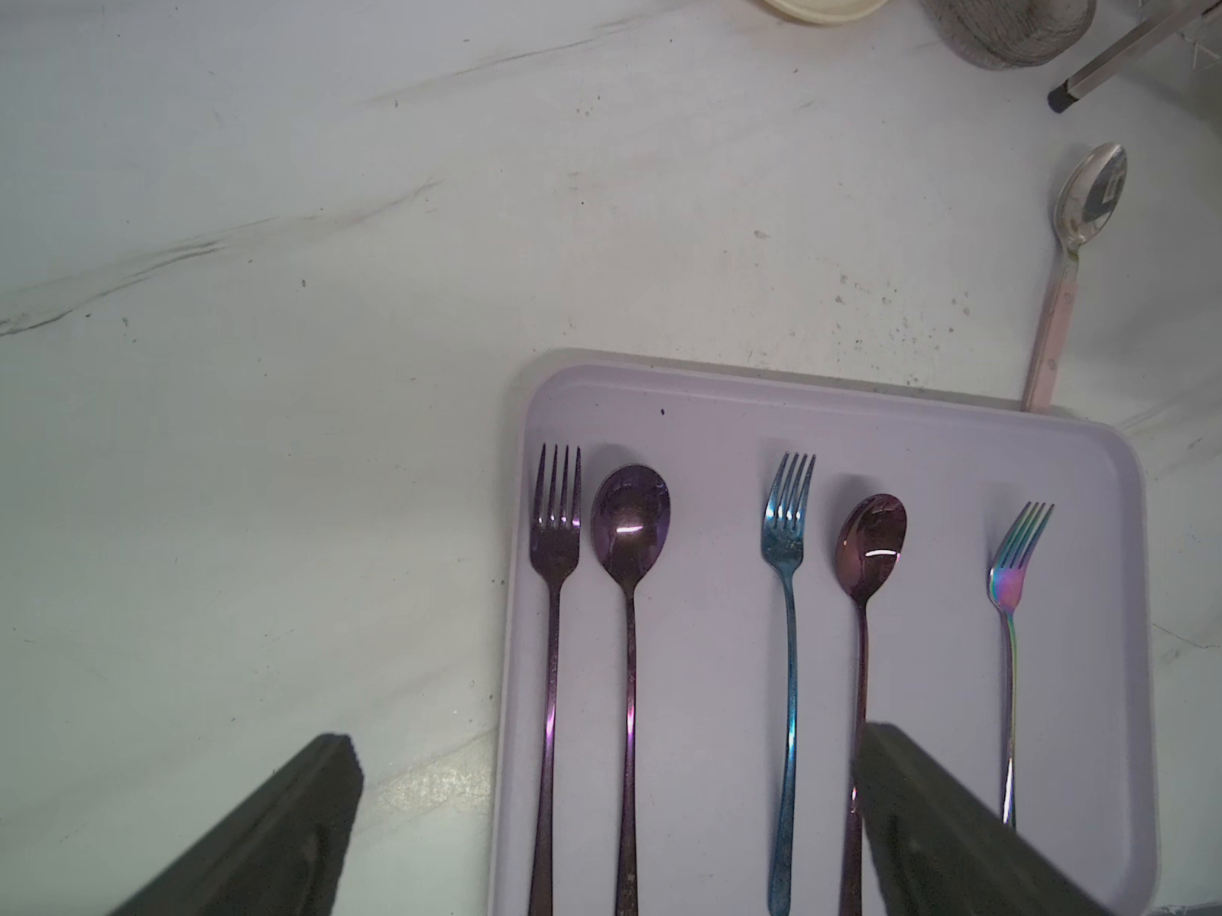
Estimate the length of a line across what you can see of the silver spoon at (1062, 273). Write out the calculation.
Physical span ≈ 16.8 cm
Edge pixels: (1028, 378), (1107, 143)
Span in the image = sqrt((1107 - 1028)^2 + (378 - 143)^2) = 248 px
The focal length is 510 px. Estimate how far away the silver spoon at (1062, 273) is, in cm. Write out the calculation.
Depth = focal length * physical span / span in the image = 510 * 16.8 / 248 = 34.5 cm
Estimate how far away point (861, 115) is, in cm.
32.2
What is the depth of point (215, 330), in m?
0.23
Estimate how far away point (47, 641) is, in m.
0.20
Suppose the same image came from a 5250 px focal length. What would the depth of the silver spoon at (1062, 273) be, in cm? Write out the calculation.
Depth = focal length * physical span / span in the image = 5250 * 16.8 / 248 = 355.6 cm
